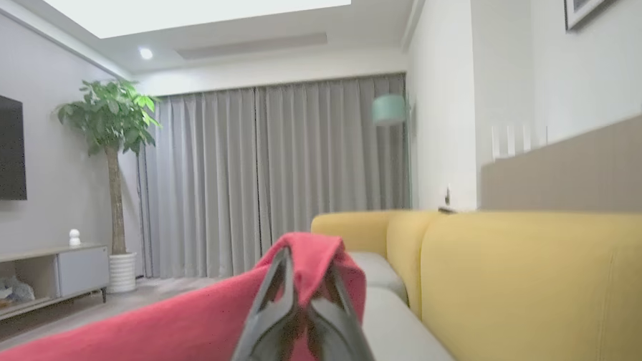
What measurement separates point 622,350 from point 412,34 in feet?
10.863

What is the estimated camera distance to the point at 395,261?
6.822ft

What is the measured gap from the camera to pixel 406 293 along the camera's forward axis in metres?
1.716

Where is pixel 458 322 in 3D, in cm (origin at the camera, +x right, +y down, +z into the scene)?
(38.1, 39.2, 95.4)

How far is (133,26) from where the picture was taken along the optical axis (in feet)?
10.014

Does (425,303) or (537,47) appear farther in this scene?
(537,47)

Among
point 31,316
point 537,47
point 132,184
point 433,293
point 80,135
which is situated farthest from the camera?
point 132,184

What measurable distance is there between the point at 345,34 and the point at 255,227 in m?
2.068

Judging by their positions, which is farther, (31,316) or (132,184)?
(132,184)

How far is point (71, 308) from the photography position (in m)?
2.452

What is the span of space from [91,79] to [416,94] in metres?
3.010

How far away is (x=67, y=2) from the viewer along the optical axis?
2770 mm

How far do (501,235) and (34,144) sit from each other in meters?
3.197

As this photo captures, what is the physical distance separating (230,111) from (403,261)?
2720 millimetres

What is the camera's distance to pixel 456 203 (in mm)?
2062

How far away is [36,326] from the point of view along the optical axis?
6.680 feet

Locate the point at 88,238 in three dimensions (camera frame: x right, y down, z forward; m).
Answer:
(-2.091, 0.515, 2.994)

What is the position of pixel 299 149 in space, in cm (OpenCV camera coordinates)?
(-23.3, -31.7, 376.0)

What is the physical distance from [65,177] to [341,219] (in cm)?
234.7

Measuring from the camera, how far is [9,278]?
211.5 cm

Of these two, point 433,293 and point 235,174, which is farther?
point 235,174

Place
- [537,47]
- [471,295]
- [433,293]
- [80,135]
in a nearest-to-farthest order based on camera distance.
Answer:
[471,295] → [433,293] → [537,47] → [80,135]

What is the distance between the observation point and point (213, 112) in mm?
3863
